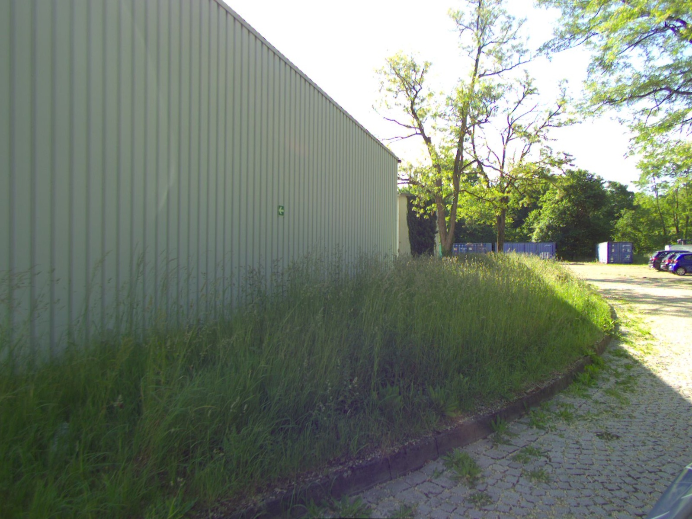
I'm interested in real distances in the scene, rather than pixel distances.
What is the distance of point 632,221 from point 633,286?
2449 inches

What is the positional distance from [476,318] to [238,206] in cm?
413

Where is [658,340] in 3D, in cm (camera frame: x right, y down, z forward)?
(556, 138, 755)

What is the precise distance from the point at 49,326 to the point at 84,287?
1.56ft

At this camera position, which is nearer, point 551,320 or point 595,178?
point 551,320

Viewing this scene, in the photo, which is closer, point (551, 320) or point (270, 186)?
point (551, 320)

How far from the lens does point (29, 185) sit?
4.31 metres

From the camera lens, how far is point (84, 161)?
4798 mm

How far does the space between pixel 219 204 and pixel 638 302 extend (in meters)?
13.4

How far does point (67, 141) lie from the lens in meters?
4.63

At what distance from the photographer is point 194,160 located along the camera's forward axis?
624 cm

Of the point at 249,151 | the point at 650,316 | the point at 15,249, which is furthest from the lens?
the point at 650,316

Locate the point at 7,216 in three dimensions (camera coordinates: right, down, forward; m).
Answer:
(-3.23, -0.40, 4.16)

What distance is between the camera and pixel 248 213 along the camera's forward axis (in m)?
7.36

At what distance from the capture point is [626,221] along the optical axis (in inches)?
2789

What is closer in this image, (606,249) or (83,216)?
(83,216)

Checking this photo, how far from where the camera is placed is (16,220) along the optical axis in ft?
13.9

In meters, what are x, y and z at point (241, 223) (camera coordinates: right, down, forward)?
(-1.75, -0.58, 7.20)

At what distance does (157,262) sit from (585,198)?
69048 millimetres

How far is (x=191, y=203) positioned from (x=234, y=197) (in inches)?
36.4

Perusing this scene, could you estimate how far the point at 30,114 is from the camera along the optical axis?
4291mm

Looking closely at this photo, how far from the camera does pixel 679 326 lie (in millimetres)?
8917

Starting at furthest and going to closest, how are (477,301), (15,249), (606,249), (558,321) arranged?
1. (606,249)
2. (558,321)
3. (477,301)
4. (15,249)
